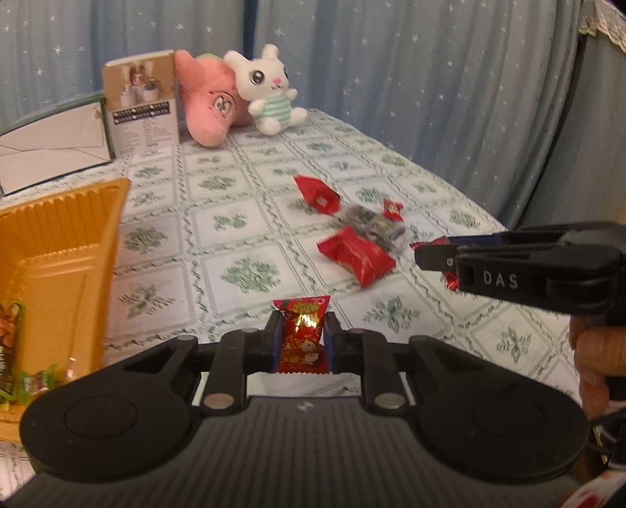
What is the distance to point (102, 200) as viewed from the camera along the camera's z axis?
263mm

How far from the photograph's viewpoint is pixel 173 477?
0.117ft

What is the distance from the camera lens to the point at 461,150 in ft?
3.26

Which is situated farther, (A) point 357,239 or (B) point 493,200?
(B) point 493,200

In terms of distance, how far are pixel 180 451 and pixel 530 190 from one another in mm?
1407

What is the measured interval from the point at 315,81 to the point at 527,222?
1.07m

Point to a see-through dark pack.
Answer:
(372, 223)

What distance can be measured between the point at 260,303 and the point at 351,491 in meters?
0.22

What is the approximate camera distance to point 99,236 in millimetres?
277

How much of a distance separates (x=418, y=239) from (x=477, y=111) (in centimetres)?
88.7

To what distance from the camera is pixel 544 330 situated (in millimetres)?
235

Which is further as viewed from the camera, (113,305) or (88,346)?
(113,305)

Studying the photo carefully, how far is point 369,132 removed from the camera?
89.7 cm

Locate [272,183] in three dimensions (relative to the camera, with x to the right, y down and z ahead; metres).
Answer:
(-0.047, -0.091, 0.399)

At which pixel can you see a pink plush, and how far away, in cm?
(209, 104), 48.3 cm

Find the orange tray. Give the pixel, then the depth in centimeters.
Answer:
[62,250], 26.3 centimeters

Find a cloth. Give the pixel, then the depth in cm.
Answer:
(243, 219), 33.8 cm

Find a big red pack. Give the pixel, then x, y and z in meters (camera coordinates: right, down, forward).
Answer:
(354, 256), at (0.044, 0.007, 0.272)

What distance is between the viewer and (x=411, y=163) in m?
0.50

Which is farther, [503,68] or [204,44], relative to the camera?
[503,68]

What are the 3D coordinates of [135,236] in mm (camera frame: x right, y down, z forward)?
(-199, -14, 300)

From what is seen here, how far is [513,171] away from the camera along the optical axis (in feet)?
3.09

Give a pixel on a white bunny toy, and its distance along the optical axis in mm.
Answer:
(270, 88), 495 mm
